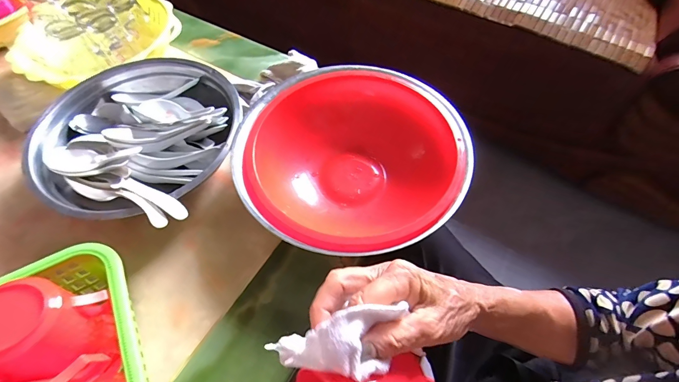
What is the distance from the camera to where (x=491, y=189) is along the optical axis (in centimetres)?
100.5

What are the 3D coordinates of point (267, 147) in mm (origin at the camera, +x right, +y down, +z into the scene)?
(-94, -57, 431)

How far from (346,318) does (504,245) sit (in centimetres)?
86.6

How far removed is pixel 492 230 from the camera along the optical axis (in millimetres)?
957

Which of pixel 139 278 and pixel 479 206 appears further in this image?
pixel 479 206

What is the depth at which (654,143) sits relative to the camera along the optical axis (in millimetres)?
806

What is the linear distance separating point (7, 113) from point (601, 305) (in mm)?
829

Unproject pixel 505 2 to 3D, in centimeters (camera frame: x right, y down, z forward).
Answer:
(40.1, -45.4, 79.9)

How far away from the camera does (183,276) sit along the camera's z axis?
0.39m

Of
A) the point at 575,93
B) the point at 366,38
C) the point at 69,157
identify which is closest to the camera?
the point at 69,157

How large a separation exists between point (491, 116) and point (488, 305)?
0.82 m

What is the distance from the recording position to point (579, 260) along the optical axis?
0.95 meters

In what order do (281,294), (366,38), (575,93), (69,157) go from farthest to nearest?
(366,38) > (575,93) > (69,157) > (281,294)

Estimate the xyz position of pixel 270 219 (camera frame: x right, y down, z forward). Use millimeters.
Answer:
(-73, 31, 351)

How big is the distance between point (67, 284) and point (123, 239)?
8.0 centimetres

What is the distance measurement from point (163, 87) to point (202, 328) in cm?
36.5

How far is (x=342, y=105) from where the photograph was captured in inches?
17.39

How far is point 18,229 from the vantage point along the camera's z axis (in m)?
0.43

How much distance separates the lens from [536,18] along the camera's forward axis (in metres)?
0.74

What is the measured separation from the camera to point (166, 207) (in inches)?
14.05

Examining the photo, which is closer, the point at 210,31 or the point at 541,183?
the point at 210,31

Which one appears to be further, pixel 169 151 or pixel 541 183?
pixel 541 183

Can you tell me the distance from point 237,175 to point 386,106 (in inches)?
8.37
